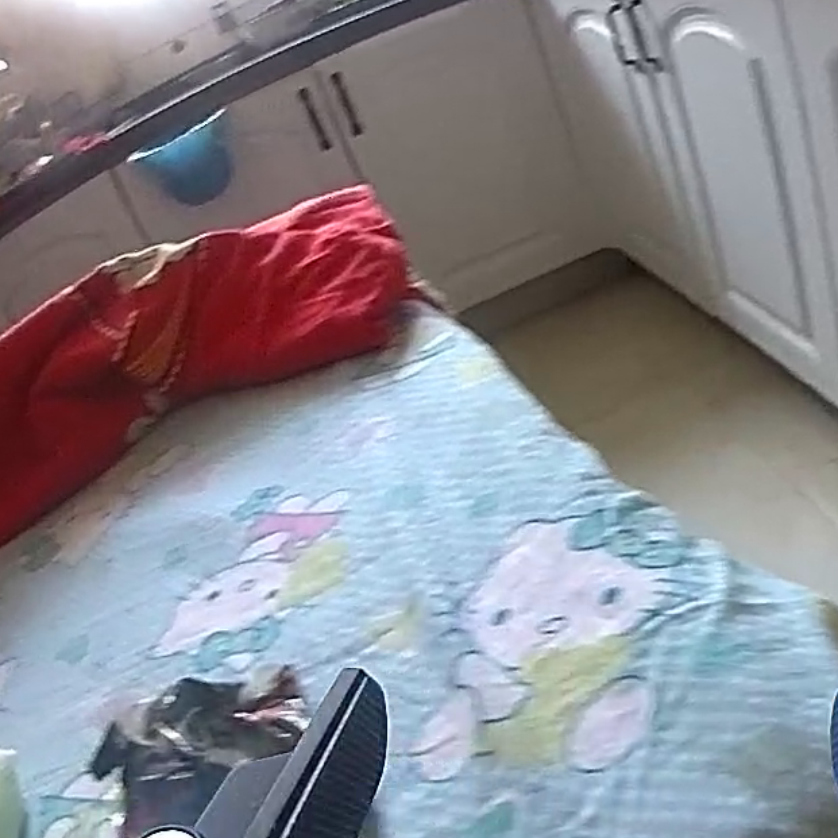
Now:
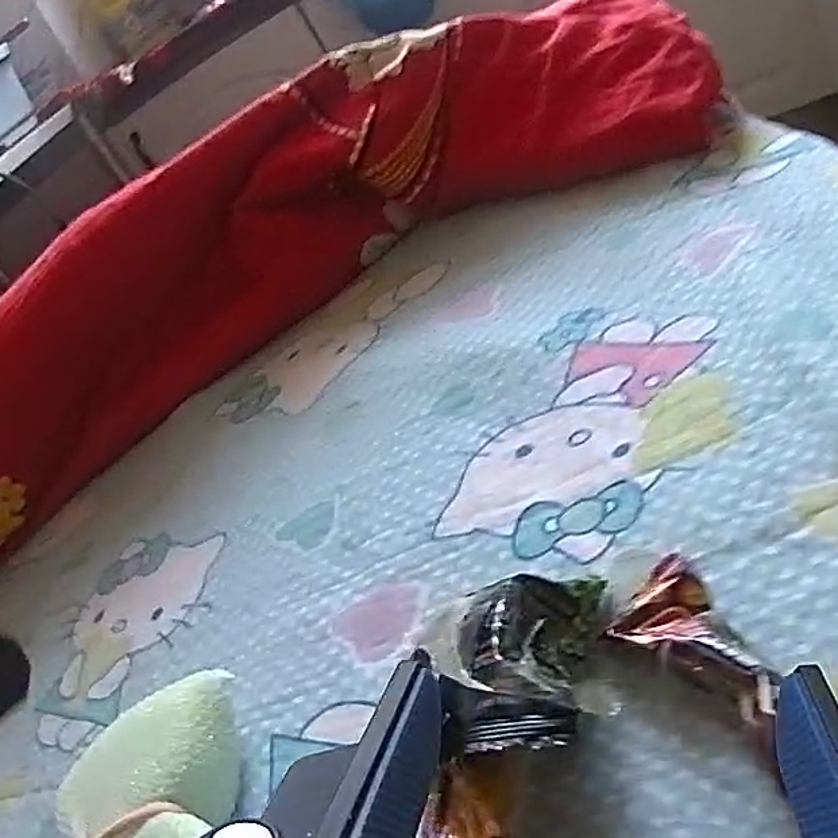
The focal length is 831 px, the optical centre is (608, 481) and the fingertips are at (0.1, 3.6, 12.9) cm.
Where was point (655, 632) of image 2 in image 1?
[263, 713]
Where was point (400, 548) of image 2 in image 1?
[130, 666]
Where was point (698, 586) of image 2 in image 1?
[295, 684]
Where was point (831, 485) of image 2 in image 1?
[395, 614]
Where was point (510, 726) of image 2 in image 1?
[158, 766]
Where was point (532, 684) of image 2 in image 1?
[176, 742]
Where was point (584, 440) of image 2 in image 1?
[251, 587]
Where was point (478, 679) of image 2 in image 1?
[145, 739]
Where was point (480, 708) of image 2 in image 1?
[144, 756]
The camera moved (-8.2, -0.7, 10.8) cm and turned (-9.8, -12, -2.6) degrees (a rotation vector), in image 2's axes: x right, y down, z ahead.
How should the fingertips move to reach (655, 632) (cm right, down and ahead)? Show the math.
In image 1: (263, 713)
Lens distortion: too large to triangulate
Estimated depth ≈ 20.8 cm
Right of the camera = (x - centre x) * depth / focal length = (655 - 608) * 20.8 / 831 = 1.2 cm
Down from the camera = (y - centre y) * depth / focal length = (632 - 481) * 20.8 / 831 = 3.8 cm
Offset = (right, down, depth) - fingertips = (1.2, 3.8, 20.8) - (0.1, 3.6, 12.9) = (1.1, 0.2, 7.9) cm
Between the fingers? no
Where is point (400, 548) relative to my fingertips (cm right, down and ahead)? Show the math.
In image 1: (130, 666)
Lens distortion: too large to triangulate
Estimated depth ≈ 28.6 cm
Right of the camera ≈ -7.4 cm
Down from the camera ≈ 2.4 cm
Offset = (right, down, depth) - fingertips = (-7.4, 2.4, 28.6) - (0.1, 3.6, 12.9) = (-7.5, -1.2, 15.7) cm
Between the fingers? no
